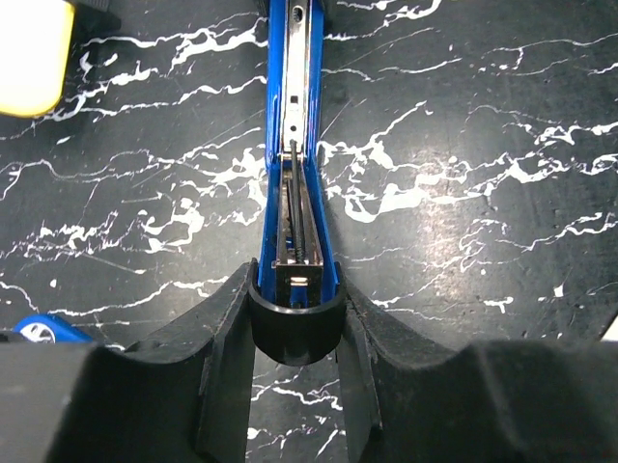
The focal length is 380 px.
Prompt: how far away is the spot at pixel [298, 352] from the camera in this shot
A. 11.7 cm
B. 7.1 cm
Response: A

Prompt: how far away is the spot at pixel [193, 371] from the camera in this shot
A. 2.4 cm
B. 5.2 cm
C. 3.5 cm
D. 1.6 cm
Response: B

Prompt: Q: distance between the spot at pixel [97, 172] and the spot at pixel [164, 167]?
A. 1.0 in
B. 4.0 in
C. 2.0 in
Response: C

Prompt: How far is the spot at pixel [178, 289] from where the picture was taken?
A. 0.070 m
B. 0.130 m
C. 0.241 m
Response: C

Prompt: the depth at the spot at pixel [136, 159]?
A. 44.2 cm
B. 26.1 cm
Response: B

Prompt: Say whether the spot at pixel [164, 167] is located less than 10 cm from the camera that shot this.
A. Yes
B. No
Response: B

